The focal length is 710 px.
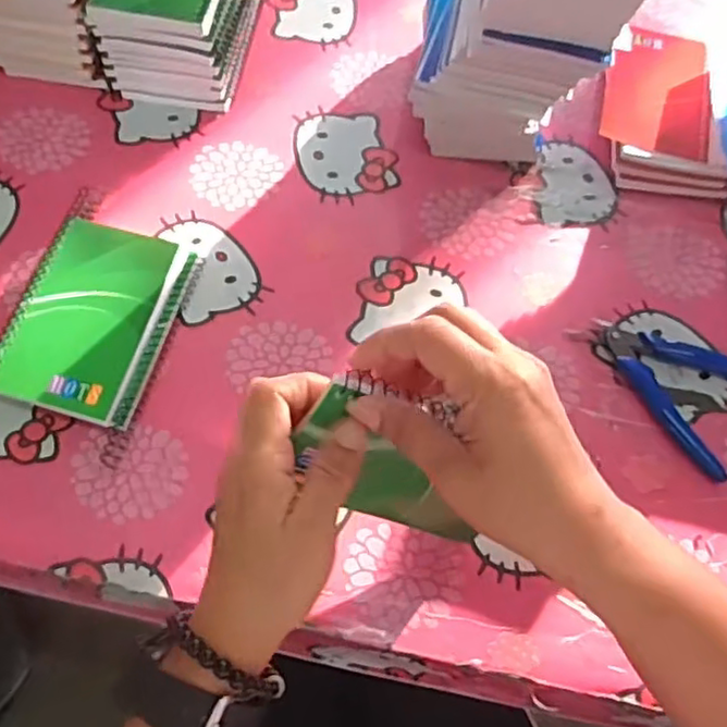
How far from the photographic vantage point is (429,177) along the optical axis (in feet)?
1.768

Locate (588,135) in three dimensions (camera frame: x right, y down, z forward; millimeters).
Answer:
(170, -172, 561)

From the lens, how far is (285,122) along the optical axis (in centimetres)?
55.4

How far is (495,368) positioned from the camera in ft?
0.893

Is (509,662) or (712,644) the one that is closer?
(712,644)

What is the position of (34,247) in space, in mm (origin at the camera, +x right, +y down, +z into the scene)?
(-226, -79, 482)

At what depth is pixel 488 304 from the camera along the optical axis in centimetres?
49.3

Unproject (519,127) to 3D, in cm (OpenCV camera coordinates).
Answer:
(10.8, -16.3, 51.1)

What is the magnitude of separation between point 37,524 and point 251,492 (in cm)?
17.8

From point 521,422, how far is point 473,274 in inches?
9.75

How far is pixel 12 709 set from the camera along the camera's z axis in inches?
38.32

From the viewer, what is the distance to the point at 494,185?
0.540m

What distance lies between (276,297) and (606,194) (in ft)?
0.849

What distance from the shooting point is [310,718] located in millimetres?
493

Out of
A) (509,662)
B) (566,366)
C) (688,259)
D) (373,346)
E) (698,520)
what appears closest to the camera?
(373,346)

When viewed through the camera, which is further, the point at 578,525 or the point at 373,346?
the point at 373,346

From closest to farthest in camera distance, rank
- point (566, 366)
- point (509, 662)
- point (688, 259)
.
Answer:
point (509, 662) < point (566, 366) < point (688, 259)

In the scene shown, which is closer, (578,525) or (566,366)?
(578,525)

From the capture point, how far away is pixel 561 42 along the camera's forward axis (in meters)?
0.441

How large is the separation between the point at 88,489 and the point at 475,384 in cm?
25.4

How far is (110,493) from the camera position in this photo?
1.337 feet

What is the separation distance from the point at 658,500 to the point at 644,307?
0.452 feet

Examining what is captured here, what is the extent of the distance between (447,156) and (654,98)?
6.35 inches
